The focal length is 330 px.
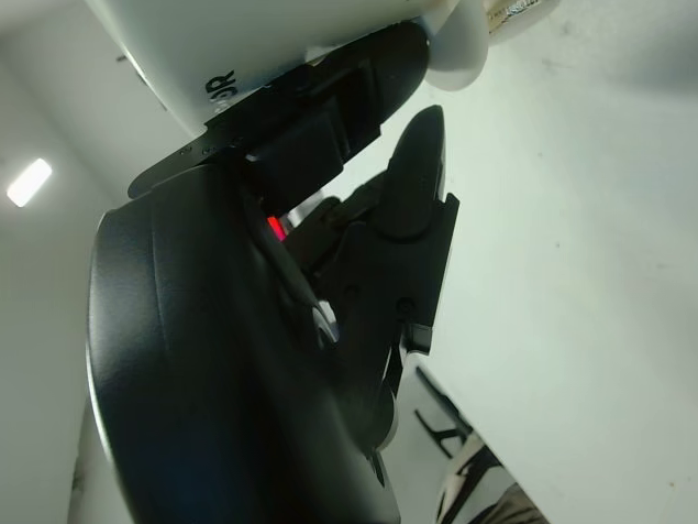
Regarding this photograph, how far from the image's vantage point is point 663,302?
0.143 meters

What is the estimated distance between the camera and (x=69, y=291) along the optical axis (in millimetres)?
2393

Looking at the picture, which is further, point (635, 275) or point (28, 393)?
point (28, 393)

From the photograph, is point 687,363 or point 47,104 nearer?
point 687,363

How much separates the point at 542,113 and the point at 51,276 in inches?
122.02

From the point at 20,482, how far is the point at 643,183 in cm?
314.4

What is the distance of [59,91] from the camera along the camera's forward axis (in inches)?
90.34

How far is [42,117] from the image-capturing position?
2.335 metres

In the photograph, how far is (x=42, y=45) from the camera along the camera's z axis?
2.089m

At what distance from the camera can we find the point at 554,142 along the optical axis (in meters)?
0.140

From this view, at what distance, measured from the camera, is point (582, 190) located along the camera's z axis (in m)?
0.143

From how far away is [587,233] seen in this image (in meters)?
0.153

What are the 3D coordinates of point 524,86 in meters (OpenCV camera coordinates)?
(0.074, -0.074, 0.137)

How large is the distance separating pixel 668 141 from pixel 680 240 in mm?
40

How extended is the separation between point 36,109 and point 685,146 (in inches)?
136.75

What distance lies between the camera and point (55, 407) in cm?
218.0

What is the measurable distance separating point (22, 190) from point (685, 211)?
3.197 metres

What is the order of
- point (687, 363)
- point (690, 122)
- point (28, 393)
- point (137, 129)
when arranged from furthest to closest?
1. point (137, 129)
2. point (28, 393)
3. point (687, 363)
4. point (690, 122)

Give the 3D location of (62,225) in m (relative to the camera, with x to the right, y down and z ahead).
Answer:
(-2.187, -0.280, 2.400)

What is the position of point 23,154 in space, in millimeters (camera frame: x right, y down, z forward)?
(-2319, -763, 2193)

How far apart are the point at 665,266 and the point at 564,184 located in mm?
51

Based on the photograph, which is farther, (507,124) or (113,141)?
(113,141)

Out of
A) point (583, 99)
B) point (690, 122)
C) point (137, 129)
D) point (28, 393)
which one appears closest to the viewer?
point (690, 122)
